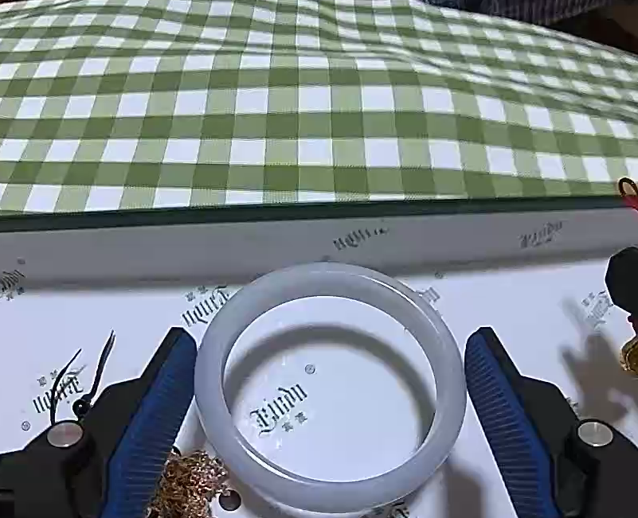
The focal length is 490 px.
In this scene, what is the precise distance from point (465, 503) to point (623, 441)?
7.5 cm

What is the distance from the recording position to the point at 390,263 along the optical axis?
173 mm

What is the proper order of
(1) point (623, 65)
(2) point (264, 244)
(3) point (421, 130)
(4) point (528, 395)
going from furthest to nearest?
(1) point (623, 65) → (3) point (421, 130) → (2) point (264, 244) → (4) point (528, 395)

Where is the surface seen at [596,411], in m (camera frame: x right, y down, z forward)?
(0.099, 0.057, 0.151)

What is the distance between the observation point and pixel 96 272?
154mm

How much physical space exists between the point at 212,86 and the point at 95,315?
12.3 cm

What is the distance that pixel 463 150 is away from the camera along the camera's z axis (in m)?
0.212

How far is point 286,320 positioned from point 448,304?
0.189 feet

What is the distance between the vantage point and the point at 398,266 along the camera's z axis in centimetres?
17.4

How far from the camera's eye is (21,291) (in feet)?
0.507

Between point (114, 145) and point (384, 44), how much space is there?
0.611ft

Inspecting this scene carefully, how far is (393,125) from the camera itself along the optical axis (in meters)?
0.212

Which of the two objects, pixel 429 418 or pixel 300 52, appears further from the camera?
pixel 300 52

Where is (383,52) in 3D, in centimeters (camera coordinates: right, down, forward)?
(3.7, -12.0, 26.7)

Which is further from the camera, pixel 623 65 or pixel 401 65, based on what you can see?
pixel 623 65

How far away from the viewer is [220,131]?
21.0cm

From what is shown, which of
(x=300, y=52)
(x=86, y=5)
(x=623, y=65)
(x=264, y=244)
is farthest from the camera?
(x=623, y=65)

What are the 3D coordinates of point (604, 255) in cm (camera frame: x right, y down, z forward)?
(12.4, 0.1, 18.8)

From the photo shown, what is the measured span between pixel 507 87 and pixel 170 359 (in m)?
0.219

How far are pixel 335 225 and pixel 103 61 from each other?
0.554 feet

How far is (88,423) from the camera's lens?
3.23 inches

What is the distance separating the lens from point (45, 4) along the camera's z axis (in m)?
0.292

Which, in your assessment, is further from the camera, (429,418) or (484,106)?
(484,106)
